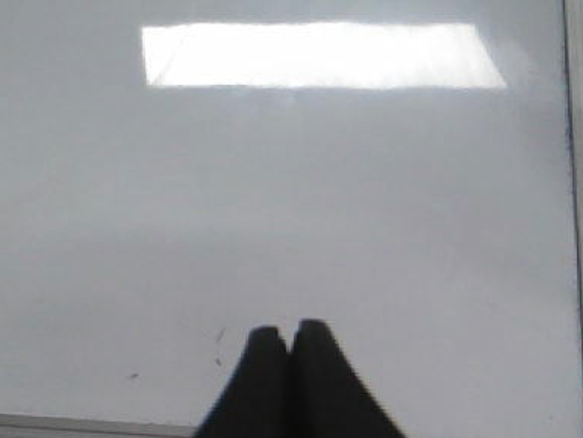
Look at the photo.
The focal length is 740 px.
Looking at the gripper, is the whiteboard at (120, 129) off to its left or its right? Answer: left
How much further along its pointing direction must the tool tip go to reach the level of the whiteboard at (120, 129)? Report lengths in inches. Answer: 4.6
